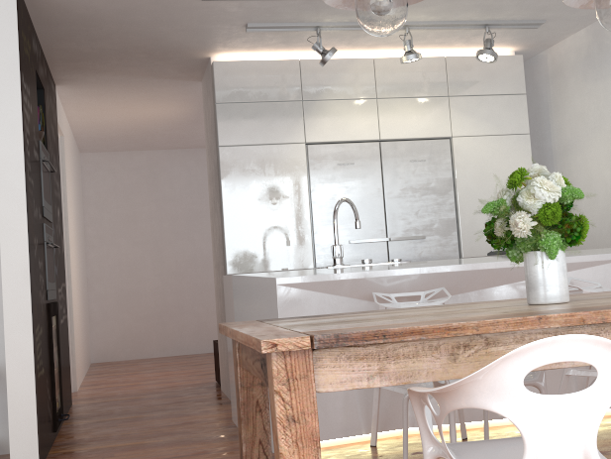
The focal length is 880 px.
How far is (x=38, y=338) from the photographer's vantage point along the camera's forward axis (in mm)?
4649

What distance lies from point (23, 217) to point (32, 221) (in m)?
0.17

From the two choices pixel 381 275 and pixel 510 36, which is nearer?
pixel 381 275

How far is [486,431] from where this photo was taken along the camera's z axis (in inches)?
151

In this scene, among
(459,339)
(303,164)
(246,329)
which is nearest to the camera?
(459,339)

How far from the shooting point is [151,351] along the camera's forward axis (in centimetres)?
1058

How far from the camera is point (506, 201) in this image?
8.97 ft

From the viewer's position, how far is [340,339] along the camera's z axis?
215 cm

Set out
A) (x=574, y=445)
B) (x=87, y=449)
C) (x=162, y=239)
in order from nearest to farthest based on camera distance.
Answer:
(x=574, y=445) → (x=87, y=449) → (x=162, y=239)

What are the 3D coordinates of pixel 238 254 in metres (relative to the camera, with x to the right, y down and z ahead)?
(-0.48, 0.17, 6.23)

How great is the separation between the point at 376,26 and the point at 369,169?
3.79 m

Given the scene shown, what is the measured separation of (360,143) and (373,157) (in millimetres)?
140

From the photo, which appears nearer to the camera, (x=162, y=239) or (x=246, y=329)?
(x=246, y=329)

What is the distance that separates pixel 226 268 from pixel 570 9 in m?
2.93

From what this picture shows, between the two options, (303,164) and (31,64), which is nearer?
(31,64)

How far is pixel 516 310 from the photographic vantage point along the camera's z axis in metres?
2.53

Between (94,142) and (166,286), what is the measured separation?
6.48ft

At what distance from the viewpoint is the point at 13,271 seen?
4479mm

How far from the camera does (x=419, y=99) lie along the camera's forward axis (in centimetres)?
656

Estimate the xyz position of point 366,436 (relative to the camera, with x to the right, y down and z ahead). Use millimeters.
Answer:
(317, 1068, 4557)

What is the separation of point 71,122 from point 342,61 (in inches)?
130

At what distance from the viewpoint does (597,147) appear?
246 inches

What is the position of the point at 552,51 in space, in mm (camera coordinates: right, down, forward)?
(1928, -1393, 6820)
